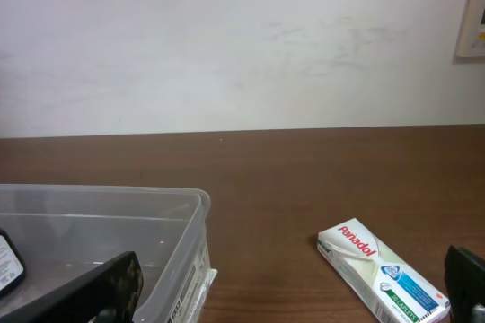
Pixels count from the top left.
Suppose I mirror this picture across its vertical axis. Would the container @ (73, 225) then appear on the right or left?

right

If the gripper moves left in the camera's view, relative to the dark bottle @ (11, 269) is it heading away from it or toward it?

toward it

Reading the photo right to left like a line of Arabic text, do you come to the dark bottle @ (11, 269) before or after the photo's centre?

after

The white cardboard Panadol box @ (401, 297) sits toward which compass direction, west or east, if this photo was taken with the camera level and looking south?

west

